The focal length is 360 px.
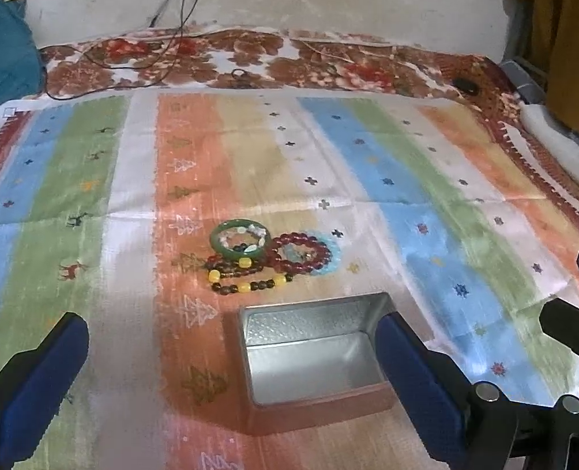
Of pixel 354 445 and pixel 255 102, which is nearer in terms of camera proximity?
pixel 354 445

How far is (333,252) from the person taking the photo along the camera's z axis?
444mm

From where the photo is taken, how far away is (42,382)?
7.0 cm

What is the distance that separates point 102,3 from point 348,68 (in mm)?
762

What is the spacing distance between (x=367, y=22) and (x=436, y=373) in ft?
3.996

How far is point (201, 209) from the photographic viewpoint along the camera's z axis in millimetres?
463

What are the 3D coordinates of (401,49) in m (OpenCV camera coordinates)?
(0.413, -0.629, 1.068)

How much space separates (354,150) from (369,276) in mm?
301

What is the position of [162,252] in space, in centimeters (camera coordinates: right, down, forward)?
(-14.8, 2.2, 39.7)

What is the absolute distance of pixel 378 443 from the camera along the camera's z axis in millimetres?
271

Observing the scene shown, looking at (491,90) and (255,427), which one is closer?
(255,427)

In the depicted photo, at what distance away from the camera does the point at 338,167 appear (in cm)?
58.5

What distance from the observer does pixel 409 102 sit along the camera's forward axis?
0.891 meters

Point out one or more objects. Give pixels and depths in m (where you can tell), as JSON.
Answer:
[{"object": "dark red bead bracelet", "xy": [300, 252]}, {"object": "white roll", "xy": [566, 150]}, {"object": "floral bedspread", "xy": [283, 64], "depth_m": 0.891}, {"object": "striped cloth", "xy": [52, 242], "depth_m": 0.368}, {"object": "green bangle", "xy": [241, 238]}]

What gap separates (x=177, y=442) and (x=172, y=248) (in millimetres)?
230

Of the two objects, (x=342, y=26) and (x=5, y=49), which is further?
(x=342, y=26)

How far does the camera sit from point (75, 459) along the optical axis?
20.7 centimetres

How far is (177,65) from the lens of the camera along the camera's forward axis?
811 millimetres
